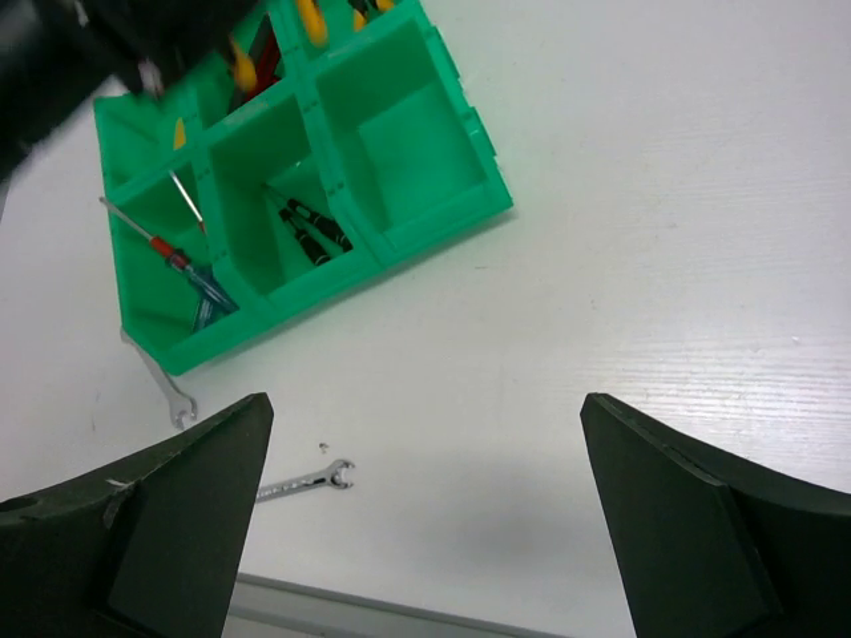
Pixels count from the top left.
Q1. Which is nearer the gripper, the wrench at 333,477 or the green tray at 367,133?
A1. The wrench, it's closer.

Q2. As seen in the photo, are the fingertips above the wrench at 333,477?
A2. Yes.

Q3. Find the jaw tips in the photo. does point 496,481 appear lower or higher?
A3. In the photo, point 496,481 appears lower than the jaw tips.

